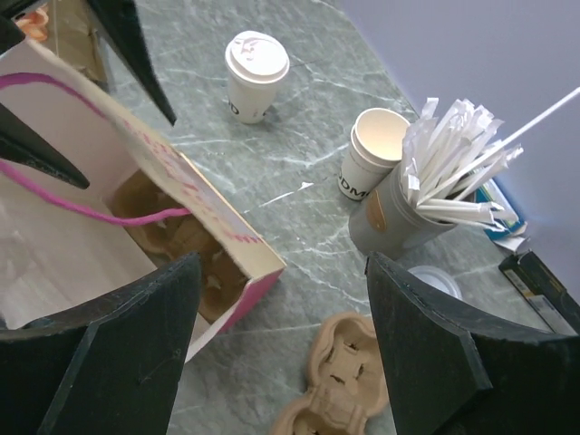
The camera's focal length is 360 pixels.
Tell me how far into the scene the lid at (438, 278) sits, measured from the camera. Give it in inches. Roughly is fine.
21
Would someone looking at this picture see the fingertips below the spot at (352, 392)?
no
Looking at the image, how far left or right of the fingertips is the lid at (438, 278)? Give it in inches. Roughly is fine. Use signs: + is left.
-8
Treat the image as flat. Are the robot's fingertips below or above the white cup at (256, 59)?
below
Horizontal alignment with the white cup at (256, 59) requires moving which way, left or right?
left
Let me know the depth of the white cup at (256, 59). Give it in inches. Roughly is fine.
19
